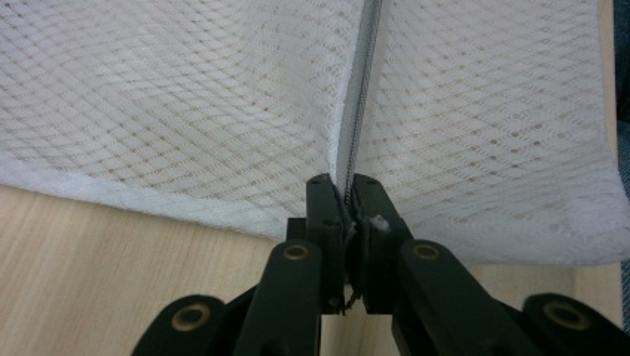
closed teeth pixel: [357, 111]
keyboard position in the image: Not found
